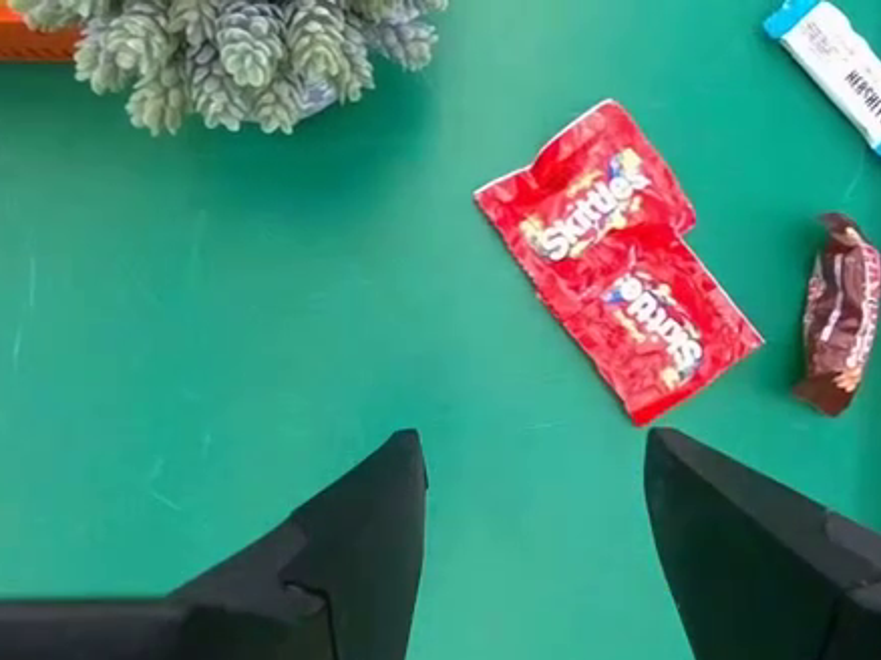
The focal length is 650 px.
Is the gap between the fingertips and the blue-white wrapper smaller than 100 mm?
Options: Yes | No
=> No
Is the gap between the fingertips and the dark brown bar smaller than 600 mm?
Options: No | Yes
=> Yes
